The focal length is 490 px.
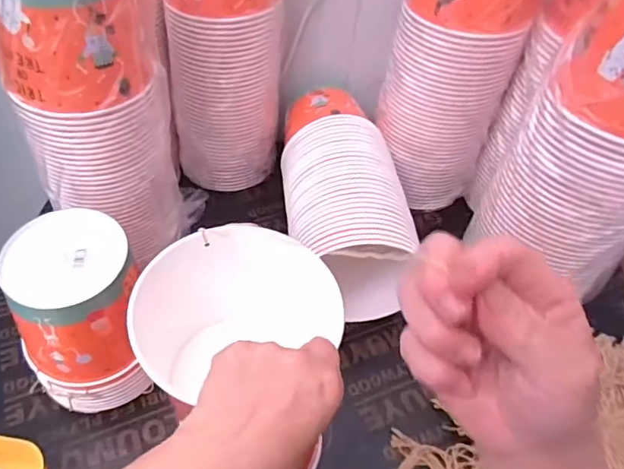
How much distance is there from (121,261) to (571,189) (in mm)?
476

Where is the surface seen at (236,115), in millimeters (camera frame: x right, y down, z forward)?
(-114, -172, 704)

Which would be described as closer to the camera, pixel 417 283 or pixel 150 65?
pixel 417 283

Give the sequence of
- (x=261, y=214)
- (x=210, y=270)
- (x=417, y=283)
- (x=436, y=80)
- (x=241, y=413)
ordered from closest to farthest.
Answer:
1. (x=417, y=283)
2. (x=241, y=413)
3. (x=210, y=270)
4. (x=436, y=80)
5. (x=261, y=214)

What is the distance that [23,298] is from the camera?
0.43 meters

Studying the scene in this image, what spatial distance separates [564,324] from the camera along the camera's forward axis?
0.24m

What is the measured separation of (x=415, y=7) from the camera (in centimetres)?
67.2

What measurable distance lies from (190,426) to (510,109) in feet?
2.10

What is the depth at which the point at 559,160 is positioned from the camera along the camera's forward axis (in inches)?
21.95

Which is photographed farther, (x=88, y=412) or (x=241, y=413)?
(x=88, y=412)

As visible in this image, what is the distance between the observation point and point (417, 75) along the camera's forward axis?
2.312 ft

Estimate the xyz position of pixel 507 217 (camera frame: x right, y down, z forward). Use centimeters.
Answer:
(22.6, -2.1, 63.3)

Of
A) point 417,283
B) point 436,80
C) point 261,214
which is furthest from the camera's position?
point 261,214

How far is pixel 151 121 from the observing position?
54.2 centimetres

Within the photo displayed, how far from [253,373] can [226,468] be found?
2.13 inches

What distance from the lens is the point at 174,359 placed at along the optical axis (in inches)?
18.28

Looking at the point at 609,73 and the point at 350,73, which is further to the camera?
the point at 350,73

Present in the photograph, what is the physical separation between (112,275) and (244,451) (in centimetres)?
26.4

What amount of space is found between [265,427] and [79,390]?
339mm

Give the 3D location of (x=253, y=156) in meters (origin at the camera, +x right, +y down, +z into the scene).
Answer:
(-0.100, -0.126, 0.791)

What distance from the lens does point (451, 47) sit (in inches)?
25.61

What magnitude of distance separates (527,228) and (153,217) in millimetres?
454

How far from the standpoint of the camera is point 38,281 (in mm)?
455
